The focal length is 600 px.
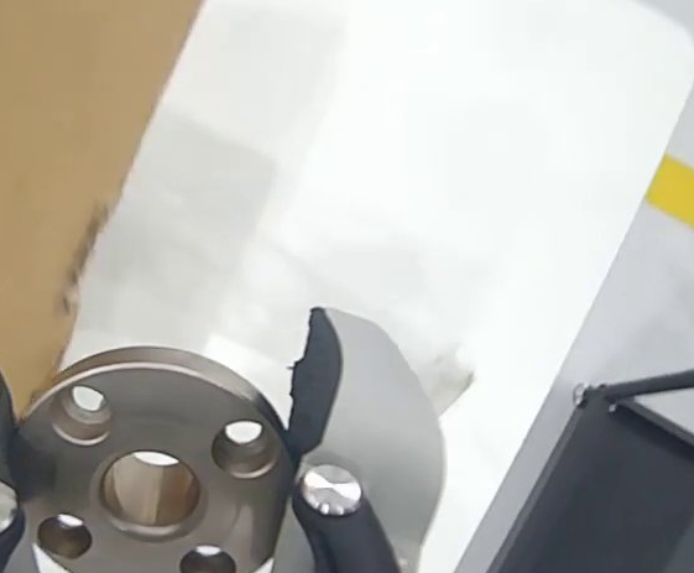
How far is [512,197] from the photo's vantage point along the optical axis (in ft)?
1.36

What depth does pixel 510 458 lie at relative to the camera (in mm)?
379

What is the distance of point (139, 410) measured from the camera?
98 millimetres

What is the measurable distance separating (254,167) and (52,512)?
31.4 centimetres

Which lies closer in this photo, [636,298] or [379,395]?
[379,395]

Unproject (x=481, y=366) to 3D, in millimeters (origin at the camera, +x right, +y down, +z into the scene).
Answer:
(79, 49, 387)

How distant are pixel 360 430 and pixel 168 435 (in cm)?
3.5

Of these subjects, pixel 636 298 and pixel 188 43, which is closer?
pixel 188 43

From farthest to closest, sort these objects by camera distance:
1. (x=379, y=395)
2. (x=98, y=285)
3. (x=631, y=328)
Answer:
(x=631, y=328), (x=98, y=285), (x=379, y=395)

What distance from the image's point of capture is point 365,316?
1.245 feet

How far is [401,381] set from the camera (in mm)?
102

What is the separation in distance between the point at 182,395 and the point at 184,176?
0.30 meters

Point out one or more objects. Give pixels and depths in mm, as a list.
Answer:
- round metal flange [191,460]: 101 mm

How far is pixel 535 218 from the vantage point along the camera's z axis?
0.41 meters

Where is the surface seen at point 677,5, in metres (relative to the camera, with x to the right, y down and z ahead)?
(0.598, -0.513, 1.297)

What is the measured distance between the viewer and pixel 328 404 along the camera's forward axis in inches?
3.78

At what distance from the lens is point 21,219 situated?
160mm

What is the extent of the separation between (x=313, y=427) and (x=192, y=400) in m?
0.02
